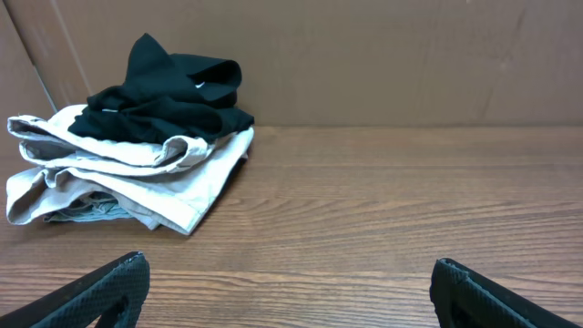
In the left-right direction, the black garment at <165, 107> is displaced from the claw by fifteen centimetres left.
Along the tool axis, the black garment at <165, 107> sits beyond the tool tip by twenty-eight centimetres.
